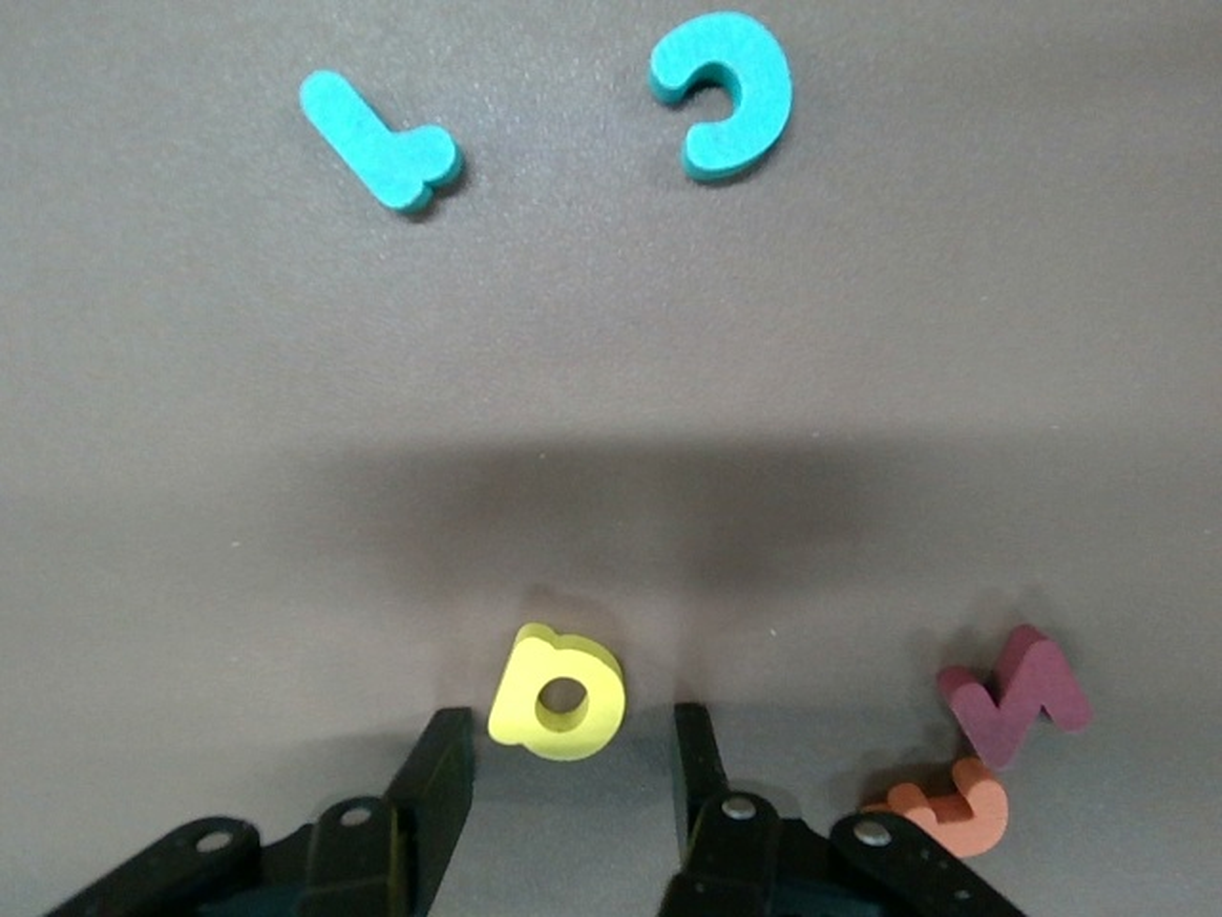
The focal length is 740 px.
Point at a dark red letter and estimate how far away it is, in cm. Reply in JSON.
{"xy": [1014, 694], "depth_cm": 14.6}
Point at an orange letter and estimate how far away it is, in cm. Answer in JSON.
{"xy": [948, 807], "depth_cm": 15.6}
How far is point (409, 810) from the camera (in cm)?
12.1
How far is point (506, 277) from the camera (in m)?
0.14
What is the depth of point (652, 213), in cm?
13.3
